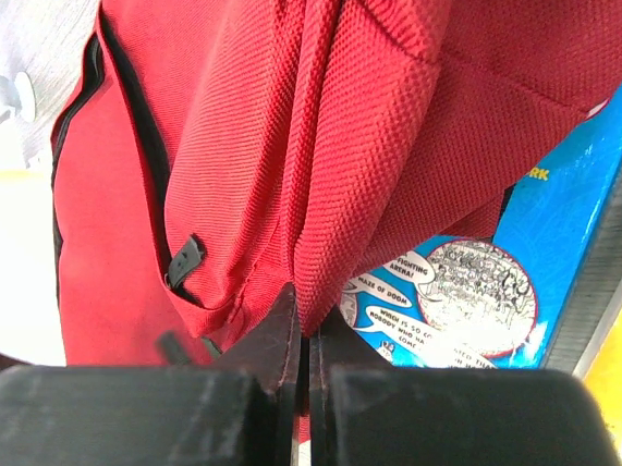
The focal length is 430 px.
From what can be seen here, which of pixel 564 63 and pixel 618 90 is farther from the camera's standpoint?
pixel 618 90

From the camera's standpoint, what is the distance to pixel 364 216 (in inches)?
3.26

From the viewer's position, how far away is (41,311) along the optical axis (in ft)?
2.144

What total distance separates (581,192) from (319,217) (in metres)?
0.091

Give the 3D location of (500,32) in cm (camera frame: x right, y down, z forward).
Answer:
(3.8, -4.0, 8.5)

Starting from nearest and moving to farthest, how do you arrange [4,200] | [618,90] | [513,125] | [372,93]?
1. [372,93]
2. [513,125]
3. [618,90]
4. [4,200]

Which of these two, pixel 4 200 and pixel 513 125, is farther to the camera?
pixel 4 200

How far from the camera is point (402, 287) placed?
18.0 centimetres

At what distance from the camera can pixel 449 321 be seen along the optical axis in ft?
0.549

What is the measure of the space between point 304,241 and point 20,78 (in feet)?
2.199

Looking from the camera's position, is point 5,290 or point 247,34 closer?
point 247,34

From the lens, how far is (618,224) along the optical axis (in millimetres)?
141

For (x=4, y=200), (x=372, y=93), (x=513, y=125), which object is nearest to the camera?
(x=372, y=93)

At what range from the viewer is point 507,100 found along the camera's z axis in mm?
91

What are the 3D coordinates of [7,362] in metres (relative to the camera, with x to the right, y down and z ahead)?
(-0.147, 0.062, 0.203)

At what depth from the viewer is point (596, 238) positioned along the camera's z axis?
0.473ft

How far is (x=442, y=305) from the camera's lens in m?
0.168

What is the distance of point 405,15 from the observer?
67mm

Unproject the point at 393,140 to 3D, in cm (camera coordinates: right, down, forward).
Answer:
(1.4, -1.6, 7.5)

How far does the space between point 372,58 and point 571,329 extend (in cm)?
13.9

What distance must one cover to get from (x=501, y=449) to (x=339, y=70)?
66 mm

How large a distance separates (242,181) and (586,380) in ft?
0.385

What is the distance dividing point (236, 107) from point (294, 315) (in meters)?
0.056
